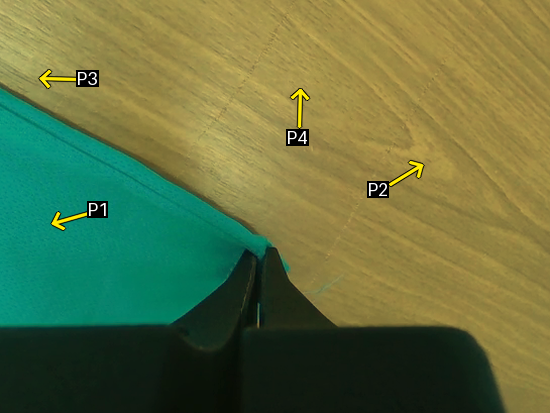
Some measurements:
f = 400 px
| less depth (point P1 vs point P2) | point P1 |
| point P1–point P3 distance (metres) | 0.05 |
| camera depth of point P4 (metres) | 0.16 |
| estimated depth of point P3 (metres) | 0.13 |
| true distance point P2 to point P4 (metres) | 0.07 |
